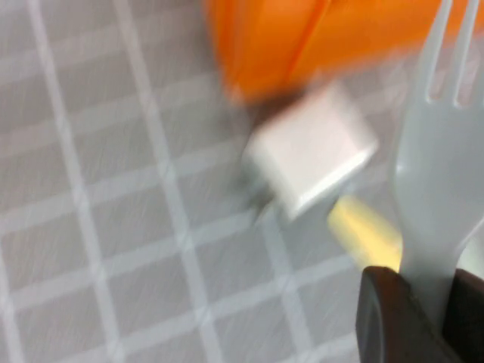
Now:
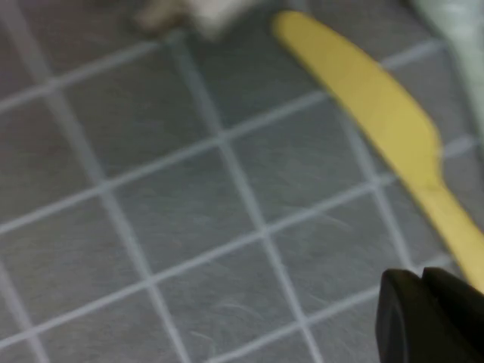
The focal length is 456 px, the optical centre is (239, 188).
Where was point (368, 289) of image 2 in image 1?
out of view
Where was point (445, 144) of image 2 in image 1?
hidden
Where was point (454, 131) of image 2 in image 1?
hidden
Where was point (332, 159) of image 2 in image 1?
hidden
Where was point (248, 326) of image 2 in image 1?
out of view
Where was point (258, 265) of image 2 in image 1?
out of view
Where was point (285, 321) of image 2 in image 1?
out of view
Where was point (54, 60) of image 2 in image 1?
[193, 217]
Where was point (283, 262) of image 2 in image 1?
out of view
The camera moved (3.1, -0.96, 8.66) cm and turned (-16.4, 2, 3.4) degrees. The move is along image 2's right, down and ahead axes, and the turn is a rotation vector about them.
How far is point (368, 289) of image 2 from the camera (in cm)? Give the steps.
Same point in image 1: out of view, so can't triangulate
Depth by eye: about 19.2 cm
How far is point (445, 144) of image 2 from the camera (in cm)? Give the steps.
Same point in image 1: hidden, so can't triangulate
Depth by eye: about 19.3 cm
